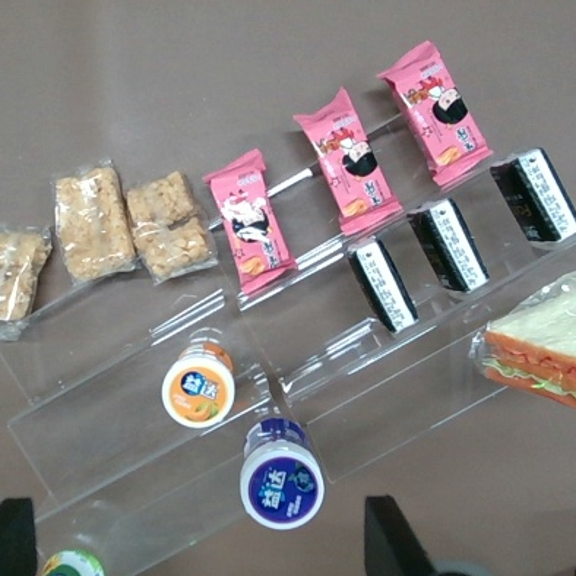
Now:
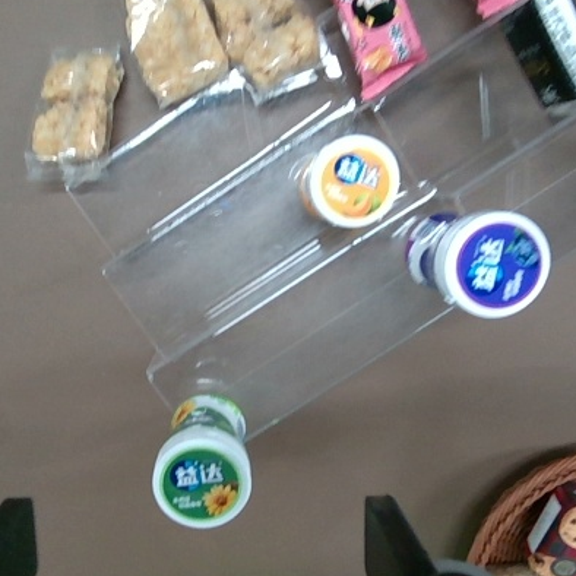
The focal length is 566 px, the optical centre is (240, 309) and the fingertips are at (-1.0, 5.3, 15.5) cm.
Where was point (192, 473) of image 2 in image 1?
out of view
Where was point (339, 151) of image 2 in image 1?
[186, 367]
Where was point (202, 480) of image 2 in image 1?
out of view
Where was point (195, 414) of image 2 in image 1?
[54, 573]
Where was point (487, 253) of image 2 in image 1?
[273, 480]
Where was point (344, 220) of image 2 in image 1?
[187, 422]
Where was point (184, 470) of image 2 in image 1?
out of view
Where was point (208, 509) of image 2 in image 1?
out of view
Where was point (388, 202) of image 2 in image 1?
[225, 409]
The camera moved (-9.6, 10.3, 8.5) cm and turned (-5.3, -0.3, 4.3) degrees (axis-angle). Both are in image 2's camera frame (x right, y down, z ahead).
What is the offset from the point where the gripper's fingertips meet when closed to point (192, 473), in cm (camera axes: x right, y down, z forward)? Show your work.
In image 1: out of view, so can't triangulate
Estimated depth ~ 30.9 cm
Right of the camera = (x - centre x) * depth / focal length = (192 - 240) * 30.9 / 566 = -2.6 cm
Down from the camera = (y - centre y) * depth / focal length = (473 - 309) * 30.9 / 566 = 9.0 cm
Offset = (right, down, depth) - fingertips = (-2.6, 9.0, 30.9) - (-1.0, 5.3, 15.5) = (-1.6, 3.7, 15.4) cm
Between the fingers? no
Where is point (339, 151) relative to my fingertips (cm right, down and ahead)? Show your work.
In image 1: (186, 367)
Lens distortion: small
Without the rotation = (186, 367) rotated by (5.3, 0.3, -4.3) degrees = (192, 318)
Shift in y = 318 - 151 = 167 px
Pixels from centre = 318 - 309 = 9 px
Depth = (focal length * move down - pixels from centre * move ahead) / shift = (566 * 10.3 - 9 * 8.5) / 167 = (5829.8 - 76.5) / 167 = 5753.3 / 167 = 34.5 cm
Right of the camera = (x - centre x) * depth / focal length = (339 - 240) * 34.5 / 566 = 6.0 cm
Down from the camera = (y - centre y) * depth / focal length = (151 - 309) * 34.5 / 566 = -9.6 cm
Offset = (right, down, depth) - fingertips = (6.0, -9.6, 34.5) - (-1.0, 5.3, 15.5) = (7.0, -14.9, 19.0) cm
Between the fingers? no
